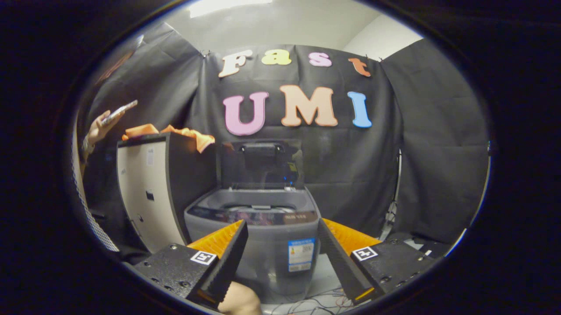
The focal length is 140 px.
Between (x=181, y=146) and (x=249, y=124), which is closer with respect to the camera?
(x=181, y=146)

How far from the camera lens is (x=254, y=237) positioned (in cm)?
25.7

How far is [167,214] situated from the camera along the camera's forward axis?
10.48 inches

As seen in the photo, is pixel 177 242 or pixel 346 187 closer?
pixel 177 242

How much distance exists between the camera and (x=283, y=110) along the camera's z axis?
74.2 centimetres

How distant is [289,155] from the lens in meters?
0.537

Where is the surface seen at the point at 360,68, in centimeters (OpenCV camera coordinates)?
(60.0, -85.9, 76.6)

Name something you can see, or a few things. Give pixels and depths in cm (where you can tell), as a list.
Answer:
- phone [118,111]
- grey top-loading washing machine [258,227]: 26.3 cm
- orange cloth [188,134]

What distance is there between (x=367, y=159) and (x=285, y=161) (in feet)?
1.764

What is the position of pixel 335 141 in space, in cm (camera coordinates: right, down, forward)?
(28.2, -13.6, 75.7)

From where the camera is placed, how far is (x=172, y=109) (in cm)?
64.1

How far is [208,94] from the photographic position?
0.729 metres

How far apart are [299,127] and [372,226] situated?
93.9cm

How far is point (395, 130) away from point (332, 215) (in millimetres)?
842

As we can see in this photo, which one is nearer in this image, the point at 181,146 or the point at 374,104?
the point at 181,146

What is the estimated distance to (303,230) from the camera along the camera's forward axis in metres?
0.270

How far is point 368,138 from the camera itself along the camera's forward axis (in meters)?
0.765

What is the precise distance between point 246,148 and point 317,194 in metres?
0.476
